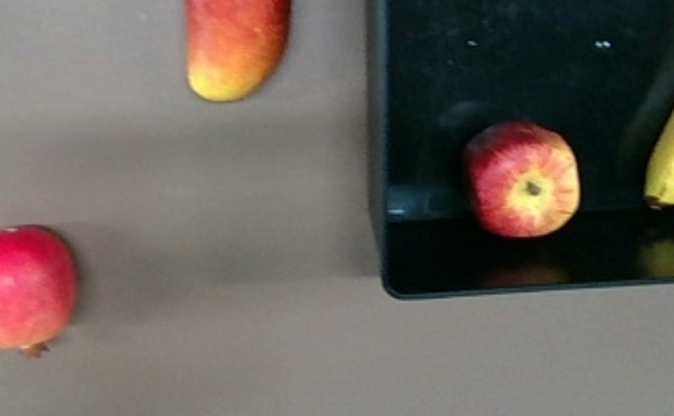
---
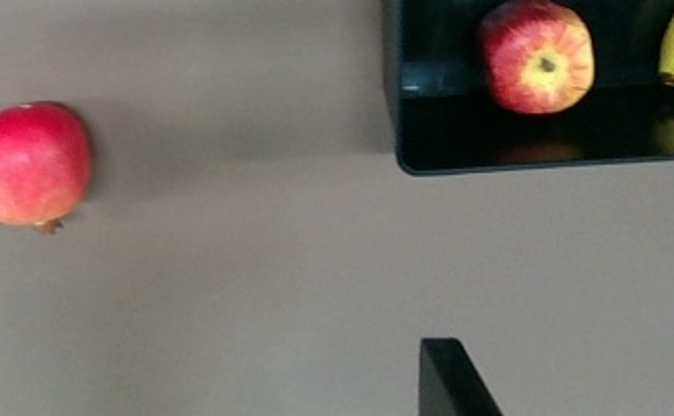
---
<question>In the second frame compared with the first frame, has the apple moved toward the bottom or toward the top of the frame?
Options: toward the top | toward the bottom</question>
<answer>toward the top</answer>
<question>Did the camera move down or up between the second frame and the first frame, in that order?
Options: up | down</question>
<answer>up</answer>
